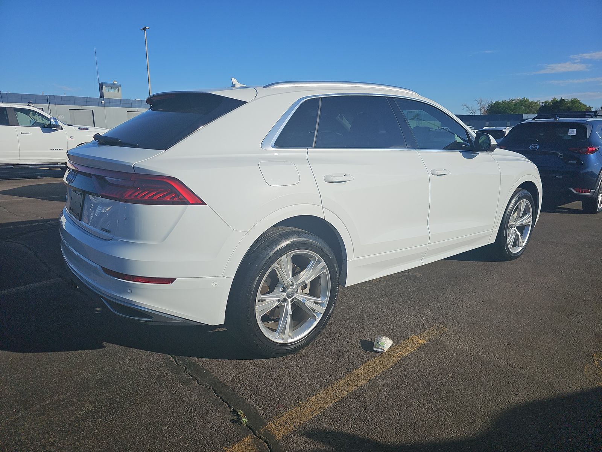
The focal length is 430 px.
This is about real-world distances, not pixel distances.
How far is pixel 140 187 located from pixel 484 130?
47.7ft

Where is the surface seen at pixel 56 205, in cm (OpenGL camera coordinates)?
(-450, 37, -786)

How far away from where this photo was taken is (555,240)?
6.14m

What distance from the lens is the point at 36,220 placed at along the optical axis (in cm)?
655

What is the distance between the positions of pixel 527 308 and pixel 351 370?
199 centimetres

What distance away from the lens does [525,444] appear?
7.10 ft

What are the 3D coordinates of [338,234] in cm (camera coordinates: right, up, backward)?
(28, -6, -315)

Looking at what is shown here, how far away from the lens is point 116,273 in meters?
2.47

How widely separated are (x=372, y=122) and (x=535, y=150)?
18.6 ft

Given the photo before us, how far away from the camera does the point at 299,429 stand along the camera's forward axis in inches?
89.2

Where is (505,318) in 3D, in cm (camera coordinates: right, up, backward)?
(174, -79, -363)

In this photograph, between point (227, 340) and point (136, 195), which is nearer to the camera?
point (136, 195)

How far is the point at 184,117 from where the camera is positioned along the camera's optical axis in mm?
2893

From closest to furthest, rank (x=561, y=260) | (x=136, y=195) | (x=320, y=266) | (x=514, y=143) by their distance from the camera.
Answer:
(x=136, y=195) < (x=320, y=266) < (x=561, y=260) < (x=514, y=143)

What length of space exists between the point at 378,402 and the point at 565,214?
7.28m

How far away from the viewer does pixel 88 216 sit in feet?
8.92

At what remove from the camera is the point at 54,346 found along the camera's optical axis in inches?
118

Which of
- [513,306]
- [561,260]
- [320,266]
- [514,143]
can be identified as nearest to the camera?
[320,266]

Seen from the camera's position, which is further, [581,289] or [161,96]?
[581,289]

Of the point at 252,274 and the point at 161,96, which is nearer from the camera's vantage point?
the point at 252,274

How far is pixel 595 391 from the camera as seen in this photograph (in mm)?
2611

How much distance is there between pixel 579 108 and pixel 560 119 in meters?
43.4

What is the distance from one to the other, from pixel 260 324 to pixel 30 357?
5.16ft
